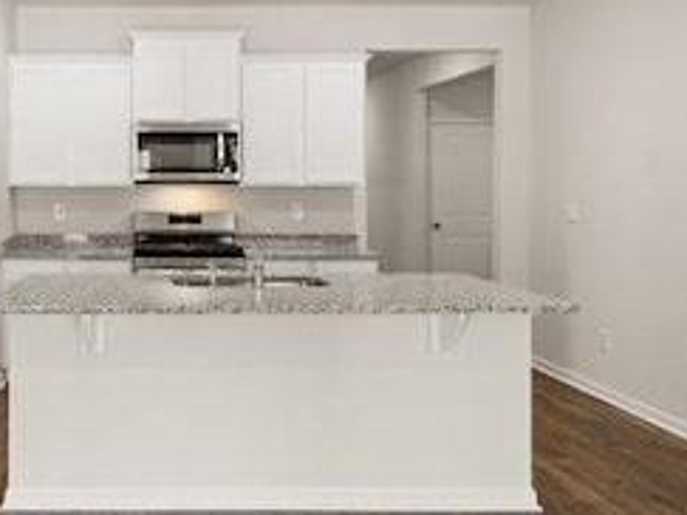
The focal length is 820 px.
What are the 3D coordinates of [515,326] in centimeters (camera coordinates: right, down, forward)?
(70, 29, 387)

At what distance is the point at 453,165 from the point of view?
27.4 ft

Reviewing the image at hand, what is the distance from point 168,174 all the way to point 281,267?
3.38 feet

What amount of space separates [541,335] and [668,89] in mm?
2202

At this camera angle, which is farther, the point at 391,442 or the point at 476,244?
the point at 476,244

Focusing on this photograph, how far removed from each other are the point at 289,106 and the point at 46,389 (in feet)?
10.3

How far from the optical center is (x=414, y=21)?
639 centimetres

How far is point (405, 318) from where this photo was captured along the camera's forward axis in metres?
3.76

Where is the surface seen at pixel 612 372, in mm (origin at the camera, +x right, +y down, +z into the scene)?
(1580, 686, 5756)

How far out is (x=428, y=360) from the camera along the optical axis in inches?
149

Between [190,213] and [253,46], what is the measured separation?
1.34m

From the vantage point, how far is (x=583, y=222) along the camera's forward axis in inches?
235

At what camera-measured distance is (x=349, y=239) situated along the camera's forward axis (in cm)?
642

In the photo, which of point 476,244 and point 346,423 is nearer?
point 346,423

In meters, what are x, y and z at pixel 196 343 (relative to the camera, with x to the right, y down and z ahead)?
(-0.64, 0.37, 3.55)

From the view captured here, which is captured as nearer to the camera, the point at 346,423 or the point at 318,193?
the point at 346,423

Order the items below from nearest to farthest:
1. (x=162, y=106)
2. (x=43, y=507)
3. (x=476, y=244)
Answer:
(x=43, y=507), (x=162, y=106), (x=476, y=244)

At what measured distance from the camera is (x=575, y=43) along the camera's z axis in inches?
236

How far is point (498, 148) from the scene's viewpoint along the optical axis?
6683 mm

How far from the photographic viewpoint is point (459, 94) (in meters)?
8.32

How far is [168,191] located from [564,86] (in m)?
2.88

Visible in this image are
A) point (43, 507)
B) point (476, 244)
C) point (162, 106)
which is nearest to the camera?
point (43, 507)

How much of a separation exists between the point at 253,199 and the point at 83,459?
3120 millimetres
